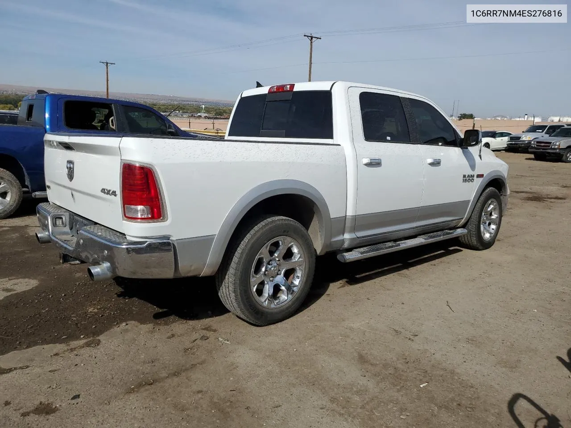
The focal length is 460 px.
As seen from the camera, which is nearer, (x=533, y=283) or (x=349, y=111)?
(x=349, y=111)

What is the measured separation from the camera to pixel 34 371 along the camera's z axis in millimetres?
2938

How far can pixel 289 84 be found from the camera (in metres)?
4.67

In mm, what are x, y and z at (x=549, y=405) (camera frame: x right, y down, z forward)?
(1583, 1147, 2742)

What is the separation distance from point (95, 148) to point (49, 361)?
4.81 ft

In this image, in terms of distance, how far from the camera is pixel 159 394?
274 centimetres

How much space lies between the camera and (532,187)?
13016 millimetres

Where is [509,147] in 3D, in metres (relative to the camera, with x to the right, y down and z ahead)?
(13.44, -3.98, 27.47)

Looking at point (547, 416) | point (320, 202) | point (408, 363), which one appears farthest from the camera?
point (320, 202)

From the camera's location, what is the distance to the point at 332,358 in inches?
126

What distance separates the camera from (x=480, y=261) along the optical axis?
566 cm

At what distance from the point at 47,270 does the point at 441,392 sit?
159 inches

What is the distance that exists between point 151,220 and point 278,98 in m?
2.34

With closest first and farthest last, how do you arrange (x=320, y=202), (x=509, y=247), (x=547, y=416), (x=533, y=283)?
1. (x=547, y=416)
2. (x=320, y=202)
3. (x=533, y=283)
4. (x=509, y=247)

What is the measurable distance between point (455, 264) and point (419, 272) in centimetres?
64

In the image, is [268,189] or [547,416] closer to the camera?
[547,416]

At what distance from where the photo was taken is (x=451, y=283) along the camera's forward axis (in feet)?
15.8

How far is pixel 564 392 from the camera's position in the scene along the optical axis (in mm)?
2873

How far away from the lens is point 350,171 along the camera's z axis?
4.00 metres

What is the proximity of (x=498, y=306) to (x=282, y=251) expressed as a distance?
2.14 meters

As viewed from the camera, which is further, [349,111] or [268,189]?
[349,111]

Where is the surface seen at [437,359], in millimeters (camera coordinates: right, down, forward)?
(1075, 1028, 3236)

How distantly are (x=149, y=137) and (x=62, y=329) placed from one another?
1.74 m
